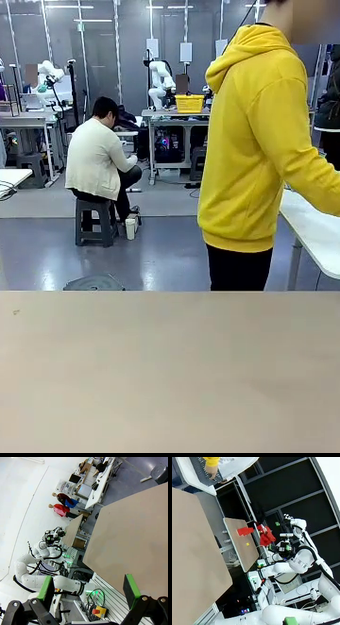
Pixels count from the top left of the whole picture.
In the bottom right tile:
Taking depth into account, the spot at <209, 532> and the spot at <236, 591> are 3.3 feet apart.
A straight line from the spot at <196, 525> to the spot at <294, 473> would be 10.5 feet long.
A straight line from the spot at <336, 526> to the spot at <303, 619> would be 10.8 feet long.
